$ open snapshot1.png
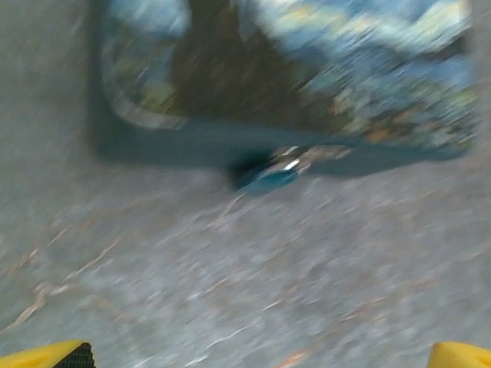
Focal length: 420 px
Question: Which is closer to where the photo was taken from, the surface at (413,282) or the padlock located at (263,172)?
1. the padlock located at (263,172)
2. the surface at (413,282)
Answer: 1

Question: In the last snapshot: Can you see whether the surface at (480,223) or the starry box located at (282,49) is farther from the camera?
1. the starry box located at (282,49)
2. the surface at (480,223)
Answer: 2

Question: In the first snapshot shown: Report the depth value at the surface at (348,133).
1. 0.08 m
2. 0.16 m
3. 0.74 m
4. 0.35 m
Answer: 2

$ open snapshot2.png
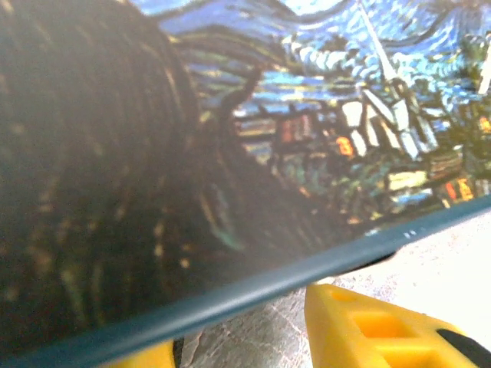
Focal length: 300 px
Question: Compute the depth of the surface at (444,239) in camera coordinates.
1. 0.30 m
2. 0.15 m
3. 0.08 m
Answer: 2

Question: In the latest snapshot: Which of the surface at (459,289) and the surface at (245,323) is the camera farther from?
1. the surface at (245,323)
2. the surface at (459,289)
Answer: 2

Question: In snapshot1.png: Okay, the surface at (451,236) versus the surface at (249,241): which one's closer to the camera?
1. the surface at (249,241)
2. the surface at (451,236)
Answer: 1

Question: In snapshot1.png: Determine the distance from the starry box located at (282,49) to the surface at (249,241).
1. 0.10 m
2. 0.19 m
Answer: 1

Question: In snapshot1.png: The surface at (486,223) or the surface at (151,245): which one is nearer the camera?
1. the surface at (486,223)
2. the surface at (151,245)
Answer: 2

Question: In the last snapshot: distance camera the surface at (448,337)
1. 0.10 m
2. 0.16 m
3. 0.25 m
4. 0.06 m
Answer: 4

